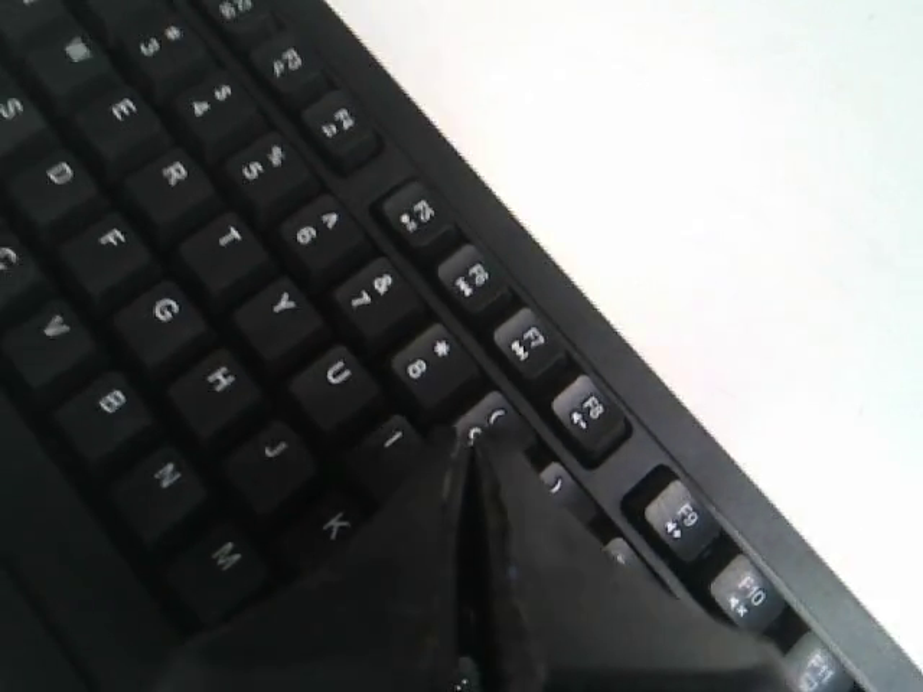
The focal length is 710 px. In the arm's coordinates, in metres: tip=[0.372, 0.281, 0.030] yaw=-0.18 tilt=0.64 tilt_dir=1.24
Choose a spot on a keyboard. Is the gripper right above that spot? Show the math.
Keyboard: pixel (264, 284)
Going straight down, the gripper lands at: (449, 517)
Error right in the picture ≈ -0.041 m
Error up in the picture ≈ 0.048 m
Picture right, in the arm's axes = (cos(yaw), sin(yaw)) = (cos(-0.18), sin(-0.18)) = (0.984, -0.179)
Picture up, in the arm's axes = (-sin(yaw), cos(yaw)) = (0.179, 0.984)
Move = error right × picture right + error up × picture up = -0.041 × (0.984, -0.179) + 0.048 × (0.179, 0.984) = (-0.032, 0.055) m
New position = tip + move = (0.372, 0.281) + (-0.032, 0.055) = (0.340, 0.336) m
Length of the move = √((-0.032)² + 0.055²) = 0.064 m
Lined up (within 0.02 m)? 0.064 ≥ 0.02, so no
